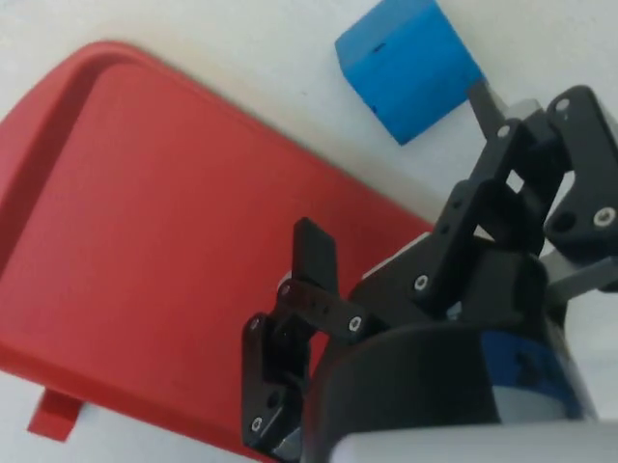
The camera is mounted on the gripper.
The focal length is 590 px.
the small red block at (x=54, y=414) width (real): 2.9 cm
foreground pick, the small red block at (x=54, y=414) vs the blue cube at (x=410, y=66): the blue cube
